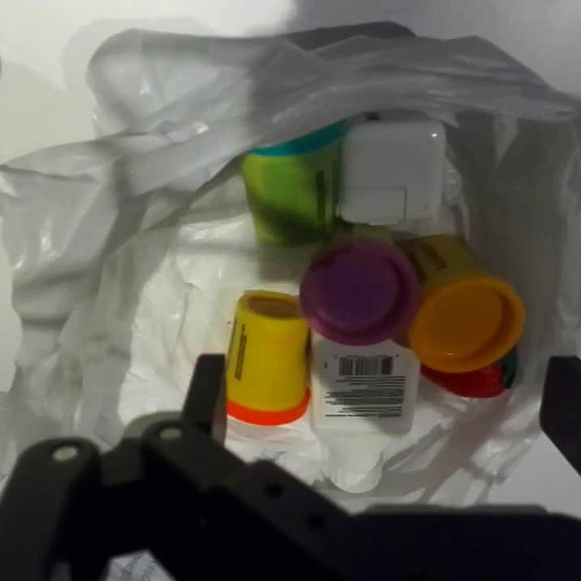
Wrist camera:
the purple-lidded tub seen at (361,291) width (real)	0.051m
3D dist the orange-lidded tub seen at (466,322) to the yellow tub seen at (269,358)	0.093m
object width the white box	0.044m
direct distance the purple-lidded tub seen at (361,291)–the barcode seen at (366,367)	0.058m
direct distance the white box seen at (394,170)–the green tub seen at (291,194)	0.046m
